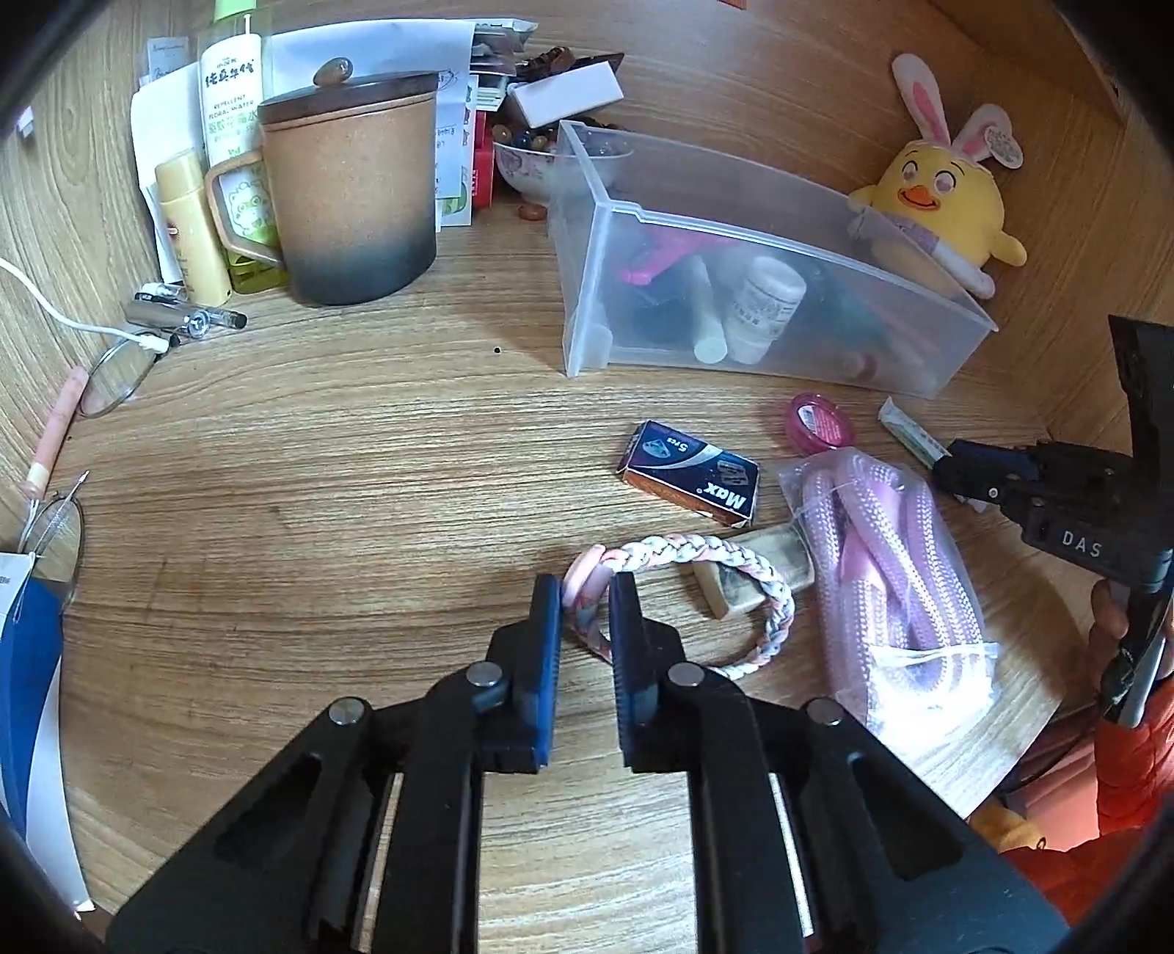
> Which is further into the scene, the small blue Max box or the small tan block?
the small blue Max box
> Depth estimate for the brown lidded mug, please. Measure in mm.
about 146 mm
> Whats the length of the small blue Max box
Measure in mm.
about 50 mm
